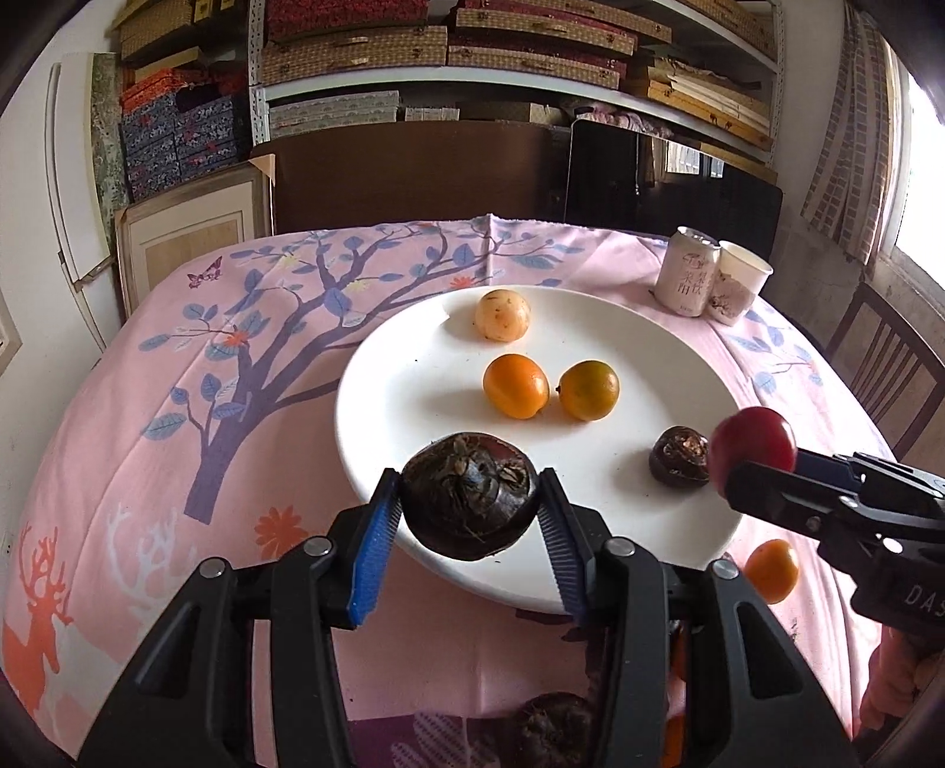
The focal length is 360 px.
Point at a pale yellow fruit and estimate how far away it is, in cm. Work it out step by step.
Pixel: (503, 313)
Opposite edges: (476, 310), (530, 319)
Span in pixels = √((530 - 476)² + (319 - 310)²) = 55 px
Real span ≈ 4.1 cm
Depth = focal length · real span / span in pixels = 360 · 4.1 / 55 = 26.8 cm
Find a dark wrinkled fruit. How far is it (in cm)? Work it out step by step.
Pixel: (471, 486)
Opposite edges: (401, 496), (536, 496)
Span in pixels = 536 - 401 = 135 px
Real span ≈ 4.0 cm
Depth = focal length · real span / span in pixels = 360 · 4.0 / 135 = 10.7 cm
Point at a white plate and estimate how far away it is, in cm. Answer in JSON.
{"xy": [411, 385], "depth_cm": 23.9}
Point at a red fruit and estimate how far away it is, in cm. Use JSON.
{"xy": [759, 436], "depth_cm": 10.2}
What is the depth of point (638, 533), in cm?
16.5
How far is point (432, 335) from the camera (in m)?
0.270
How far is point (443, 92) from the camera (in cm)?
84.0
